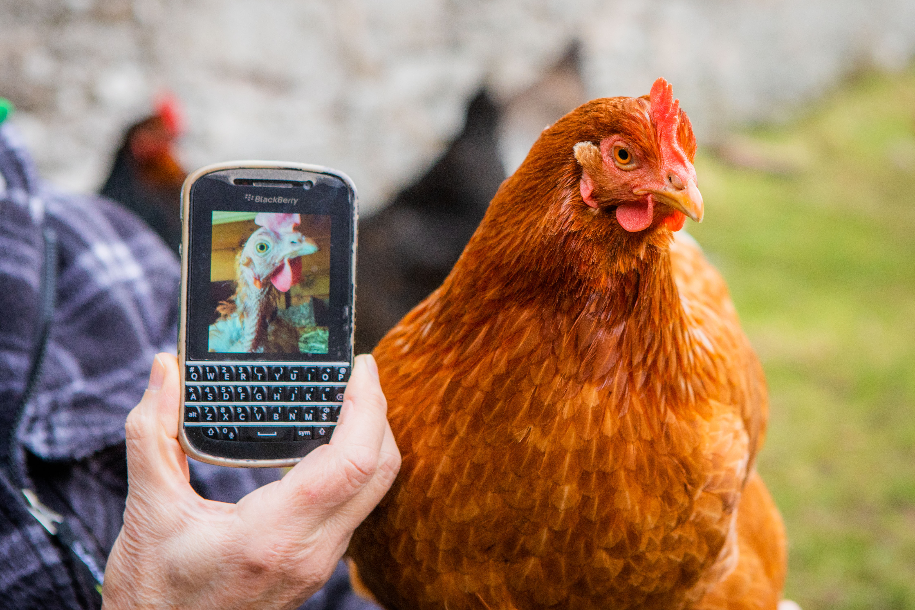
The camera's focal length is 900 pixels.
Input: Judging by the image, how wide do you think the blackberry phone is?
(a) 3.7 centimeters
(b) 7.0 centimeters
(c) 1.9 centimeters
(d) 13.3 centimeters
Output: b
Input: How long is the phone keyboard in reality?
(a) 3.6 centimeters
(b) 2.0 centimeters
(c) 6.3 centimeters
(d) 1.1 centimeters
Output: c
Input: Estimate the physical length of the blackberry phone from the picture.
(a) 27.9 centimeters
(b) 18.4 centimeters
(c) 12.2 centimeters
(d) 8.0 centimeters
Output: c
Input: What is the distance between the phone keyboard seen at (264,401) and the blackberry phone seen at (265,309), measured point to point?
(a) 2.5 centimeters
(b) 3.7 centimeters
(c) 8.3 centimeters
(d) 5.5 centimeters
Output: b
Input: Let me know the depth of the blackberry phone.
(a) 74.5 centimeters
(b) 25.7 centimeters
(c) 52.2 centimeters
(d) 36.6 centimeters
Output: d
Input: What's the range from the camera to the phone keyboard?
(a) 35.9 centimeters
(b) 25.7 centimeters
Output: a
